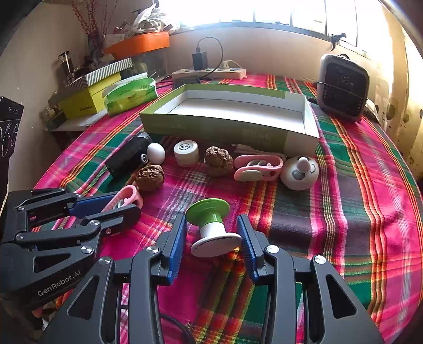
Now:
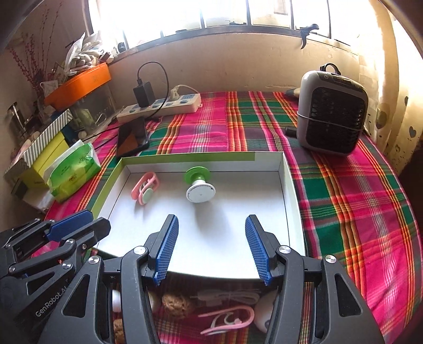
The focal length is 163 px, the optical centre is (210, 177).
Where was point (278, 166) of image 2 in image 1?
[301, 107]
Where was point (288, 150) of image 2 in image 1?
hidden
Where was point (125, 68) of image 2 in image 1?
[184, 40]
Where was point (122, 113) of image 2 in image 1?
[177, 72]
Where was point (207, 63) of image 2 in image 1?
[254, 49]
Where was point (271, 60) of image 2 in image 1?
[306, 57]
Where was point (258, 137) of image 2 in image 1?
hidden
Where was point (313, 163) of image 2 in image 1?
[327, 116]
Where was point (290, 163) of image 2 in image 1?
hidden
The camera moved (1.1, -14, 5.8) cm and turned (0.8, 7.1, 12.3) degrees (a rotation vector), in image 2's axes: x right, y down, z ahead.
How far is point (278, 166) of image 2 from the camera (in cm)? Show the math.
In image 1: (301, 107)
Lens distortion: too large to triangulate
Depth ≈ 20.6 cm
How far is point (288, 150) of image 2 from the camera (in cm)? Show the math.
In image 1: hidden, so can't triangulate
Depth ≈ 24.5 cm
